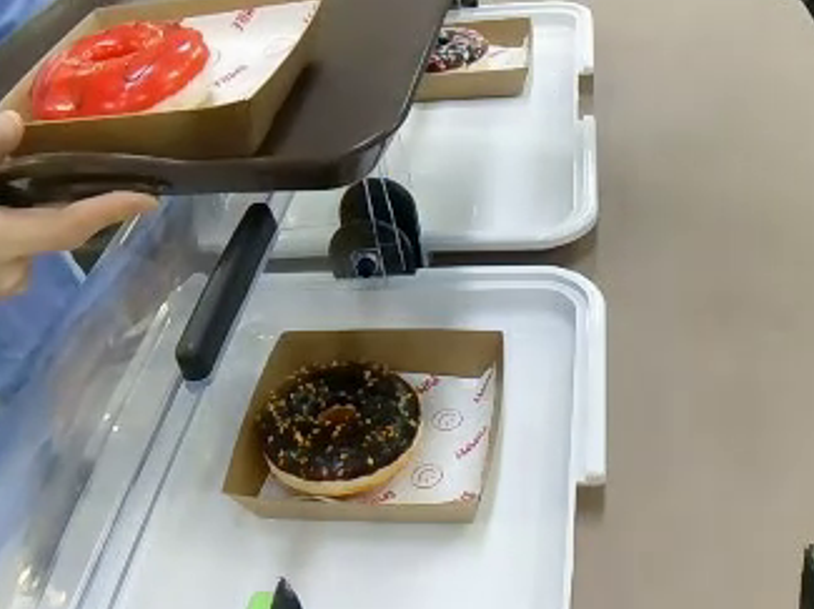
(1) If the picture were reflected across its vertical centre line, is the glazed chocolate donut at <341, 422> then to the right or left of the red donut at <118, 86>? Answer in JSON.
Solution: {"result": "left"}
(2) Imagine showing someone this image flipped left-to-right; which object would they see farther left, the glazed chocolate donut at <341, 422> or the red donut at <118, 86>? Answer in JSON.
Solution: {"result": "the glazed chocolate donut"}
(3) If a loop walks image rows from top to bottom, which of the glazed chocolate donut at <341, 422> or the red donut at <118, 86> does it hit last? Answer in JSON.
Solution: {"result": "the glazed chocolate donut"}
